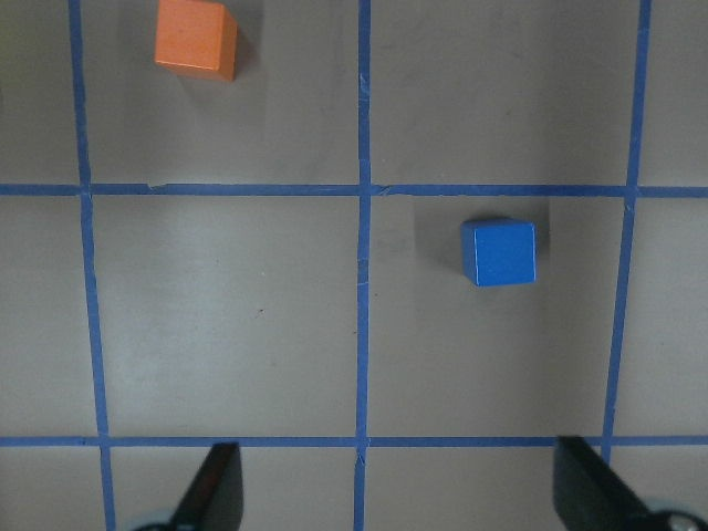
distance from camera to the spot at pixel [143, 148]: 45 cm
depth to the spot at pixel [470, 362]: 48 cm
camera range to the spot at pixel [199, 420]: 49 cm
sensor-to-spot at pixel [32, 448] distance: 49 cm
the spot at pixel [335, 506] distance from lens: 51 cm
